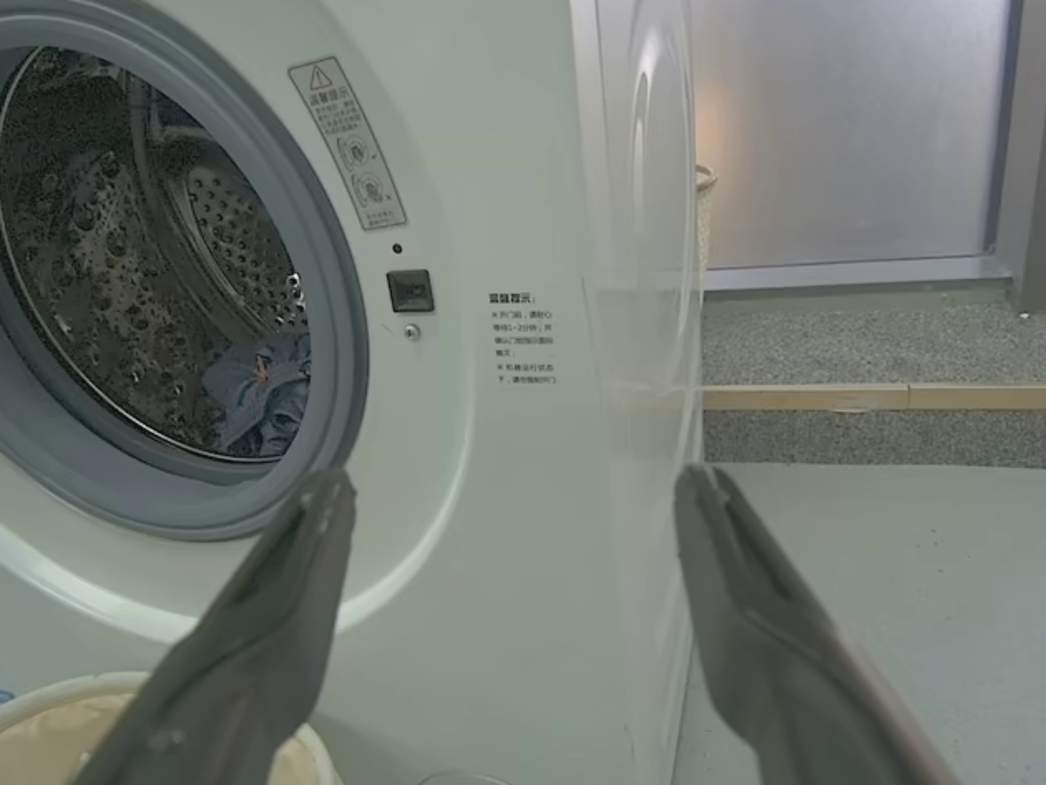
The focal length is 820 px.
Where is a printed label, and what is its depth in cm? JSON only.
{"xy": [322, 83], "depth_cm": 38.8}
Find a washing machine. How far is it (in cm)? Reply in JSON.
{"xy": [226, 299], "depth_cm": 88.5}
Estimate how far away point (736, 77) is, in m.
1.22
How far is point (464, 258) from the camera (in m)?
0.39
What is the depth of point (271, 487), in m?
0.51
